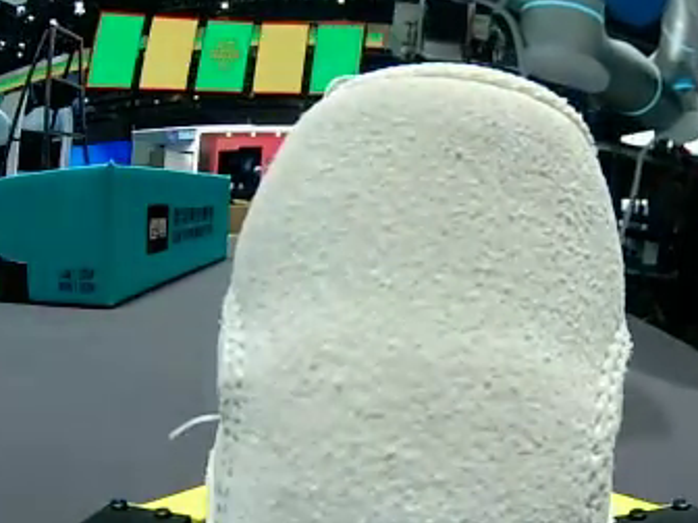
> Estimate the true distance between the surface at <682, 521> and the surface at <273, 297>. A rough figure will do. Reply in plain English.
It's about 8 cm.
> Could you tell me how far apart the surface at <219, 81> and the surface at <514, 432> really are? A rough figure will do. Reply in plain English.
About 694 cm.
> Where along the depth axis is the surface at <682, 521>, counting from the camera? A rough figure will do. Reply in plain English.
It's about 5 cm away.
> Which is farther from the spot the photo was taken from, the surface at <204, 457> or the surface at <277, 310>? Reply in plain English.
The more distant is the surface at <204, 457>.
> Find the depth of the surface at <273, 297>. A rough figure will do. Reply in plain English.
I'd estimate 6 cm.
> Of the surface at <603, 57> and the surface at <219, 81>, which sits deeper in the scene? Reply in plain English.
The surface at <219, 81> is further.
> Find the depth of the surface at <514, 432>. A rough figure will do. Reply in plain English.
5 cm or so.
